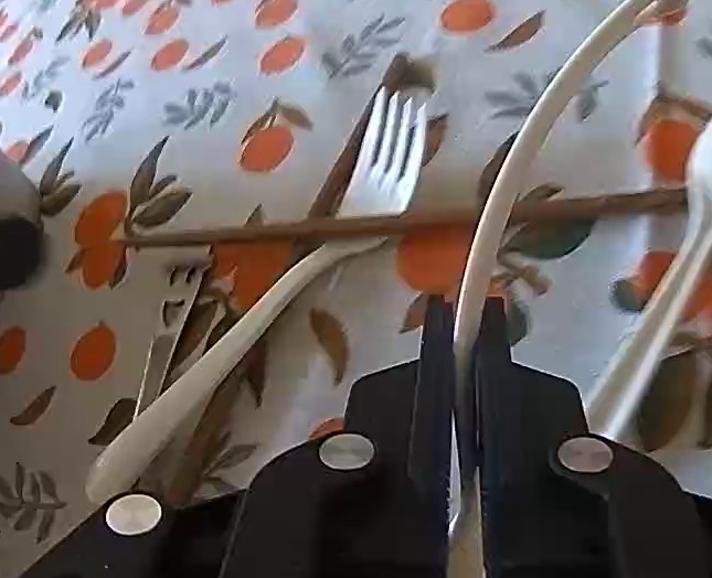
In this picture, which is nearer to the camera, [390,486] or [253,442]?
[390,486]

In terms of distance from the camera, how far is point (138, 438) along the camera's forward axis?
0.614ft

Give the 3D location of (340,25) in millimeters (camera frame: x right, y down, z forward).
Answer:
(-8, -103, 255)

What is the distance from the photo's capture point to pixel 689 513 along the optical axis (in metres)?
0.068

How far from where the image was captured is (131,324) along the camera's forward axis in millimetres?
218

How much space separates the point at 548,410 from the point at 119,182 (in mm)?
214

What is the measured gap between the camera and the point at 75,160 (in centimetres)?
28.1

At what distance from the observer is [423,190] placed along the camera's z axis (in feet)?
0.647

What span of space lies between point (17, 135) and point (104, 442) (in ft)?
0.648

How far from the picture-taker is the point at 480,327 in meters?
0.114

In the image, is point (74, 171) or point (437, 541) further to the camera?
point (74, 171)

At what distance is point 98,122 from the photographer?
0.950 ft

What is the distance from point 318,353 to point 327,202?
0.167ft

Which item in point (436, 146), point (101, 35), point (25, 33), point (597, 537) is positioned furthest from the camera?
point (25, 33)

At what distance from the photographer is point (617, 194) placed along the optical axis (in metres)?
0.171

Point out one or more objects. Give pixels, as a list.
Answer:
- white ladle (535, 127)

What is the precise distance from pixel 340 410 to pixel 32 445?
0.379ft

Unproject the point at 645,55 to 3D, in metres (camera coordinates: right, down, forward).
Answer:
(0.090, -0.071, 0.189)
